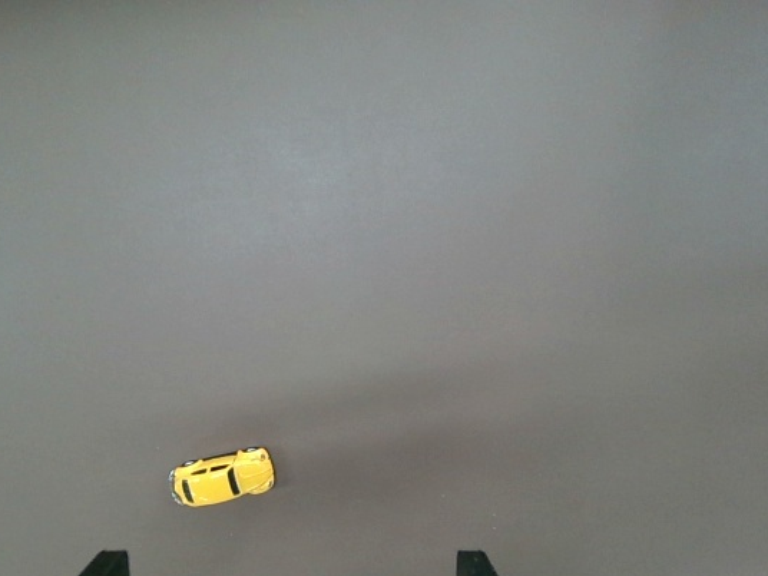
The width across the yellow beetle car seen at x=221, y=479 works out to 4.7 cm.
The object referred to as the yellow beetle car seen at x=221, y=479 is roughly 11.1 cm long.
